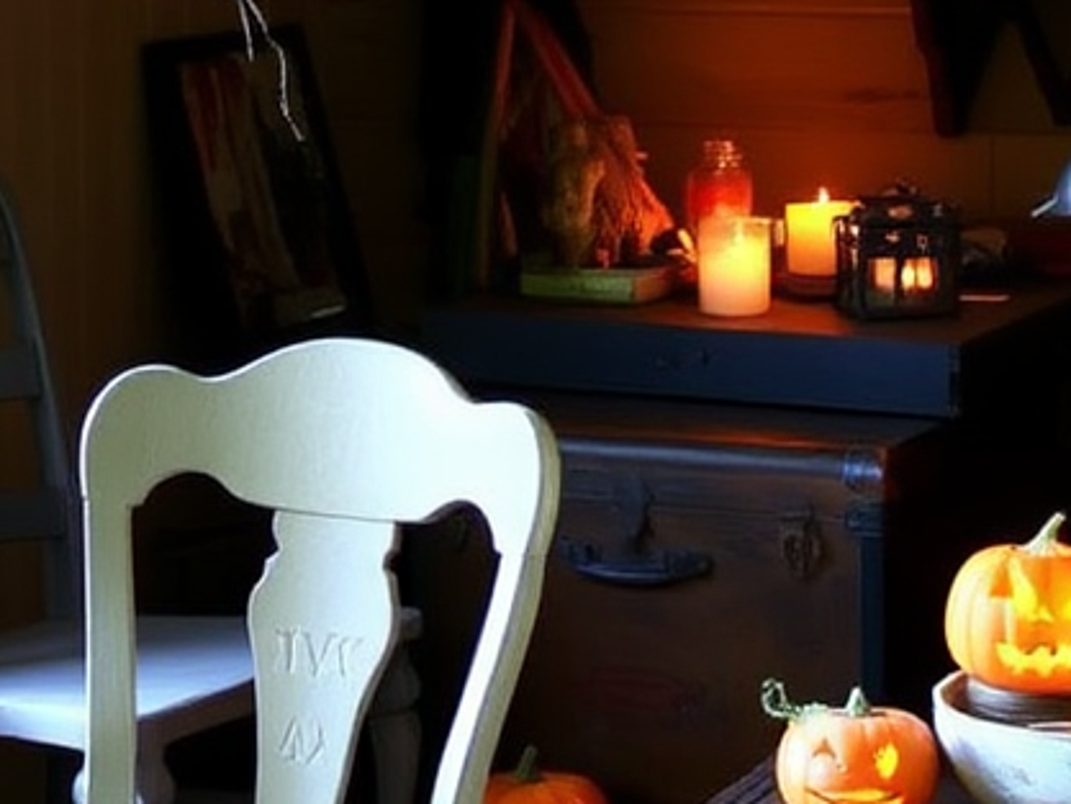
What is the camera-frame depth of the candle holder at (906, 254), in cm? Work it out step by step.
Edge pixels: (900, 188), (900, 319)
Physical size across the line of sight ≈ 16.2 cm
Size in pixels = 319 − 188 = 131 px
Focal length ≈ 3690 px
Depth = focal length × physical size ÷ size in pixels = 3690 × 16.2 ÷ 131 = 456.3 cm
